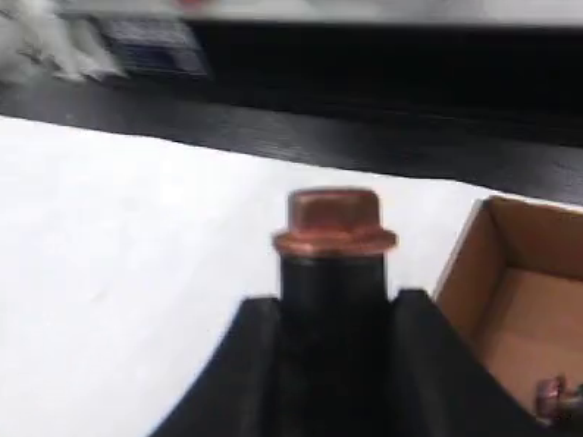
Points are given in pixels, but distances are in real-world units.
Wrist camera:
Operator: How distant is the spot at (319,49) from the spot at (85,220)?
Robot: I get 0.222 metres.
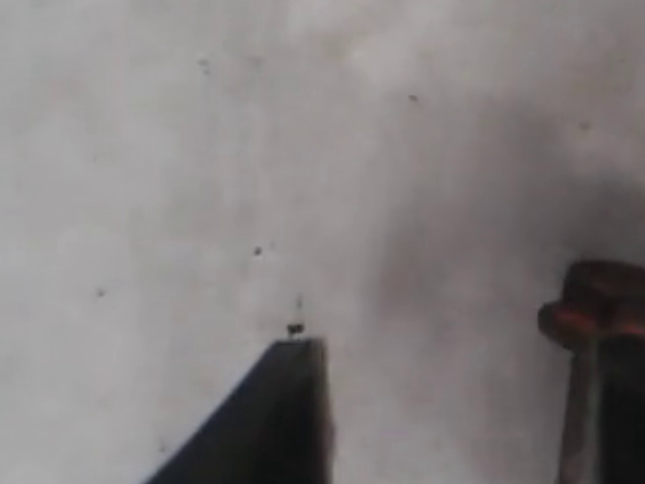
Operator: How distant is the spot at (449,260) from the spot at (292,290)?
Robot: I get 0.028 metres.
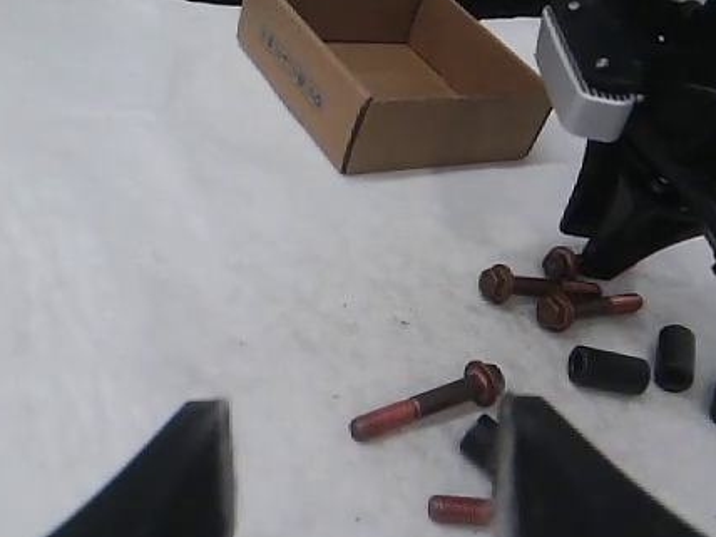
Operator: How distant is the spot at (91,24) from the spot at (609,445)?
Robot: I get 0.380 metres.
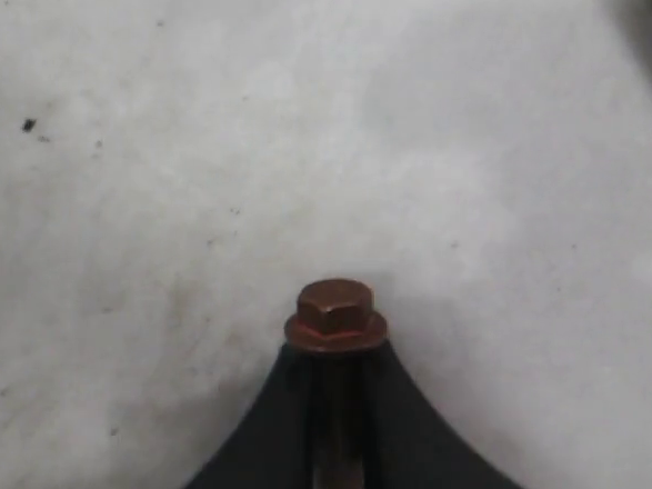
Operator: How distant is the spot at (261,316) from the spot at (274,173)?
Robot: I get 0.029 metres.
